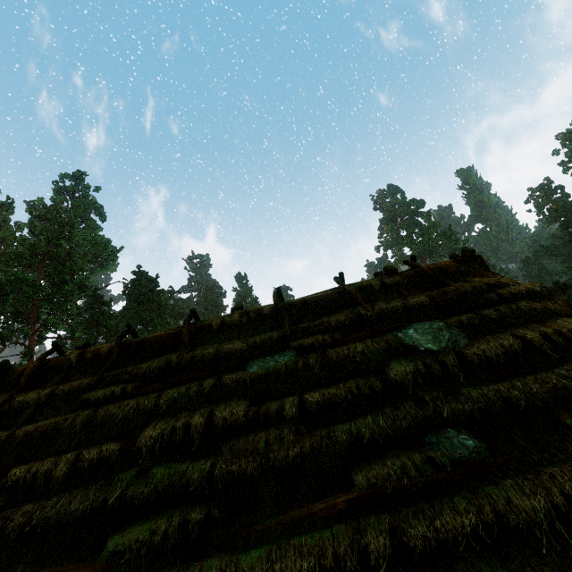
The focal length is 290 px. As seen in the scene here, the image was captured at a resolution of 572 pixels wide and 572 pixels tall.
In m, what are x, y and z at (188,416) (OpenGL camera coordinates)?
(-1.47, -1.96, -4.31)

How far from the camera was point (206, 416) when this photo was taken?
4.22 metres

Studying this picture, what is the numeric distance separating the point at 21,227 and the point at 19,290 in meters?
24.8

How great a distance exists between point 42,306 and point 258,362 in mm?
42411

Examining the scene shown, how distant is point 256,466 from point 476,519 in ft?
7.29

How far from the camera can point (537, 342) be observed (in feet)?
13.7

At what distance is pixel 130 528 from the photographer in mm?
2998

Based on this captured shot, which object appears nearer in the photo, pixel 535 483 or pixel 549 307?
pixel 535 483

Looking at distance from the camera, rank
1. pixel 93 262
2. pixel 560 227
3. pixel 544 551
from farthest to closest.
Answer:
pixel 560 227 → pixel 93 262 → pixel 544 551

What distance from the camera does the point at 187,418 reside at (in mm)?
4258

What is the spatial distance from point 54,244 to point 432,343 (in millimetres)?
48646

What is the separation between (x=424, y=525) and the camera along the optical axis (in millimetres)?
2484

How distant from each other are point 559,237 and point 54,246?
97.4m

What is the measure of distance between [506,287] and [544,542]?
4820mm

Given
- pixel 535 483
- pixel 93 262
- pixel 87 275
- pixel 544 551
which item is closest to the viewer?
pixel 544 551

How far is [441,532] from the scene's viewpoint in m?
2.43

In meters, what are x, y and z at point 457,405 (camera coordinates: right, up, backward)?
(2.13, -1.48, -3.56)

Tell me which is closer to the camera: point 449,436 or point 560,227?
point 449,436

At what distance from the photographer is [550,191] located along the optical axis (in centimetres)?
6419

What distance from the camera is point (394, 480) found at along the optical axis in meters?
2.78

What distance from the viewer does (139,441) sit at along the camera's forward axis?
4094 millimetres

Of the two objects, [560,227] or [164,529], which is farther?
[560,227]

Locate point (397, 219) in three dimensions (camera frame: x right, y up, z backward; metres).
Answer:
(31.05, 18.58, -79.81)
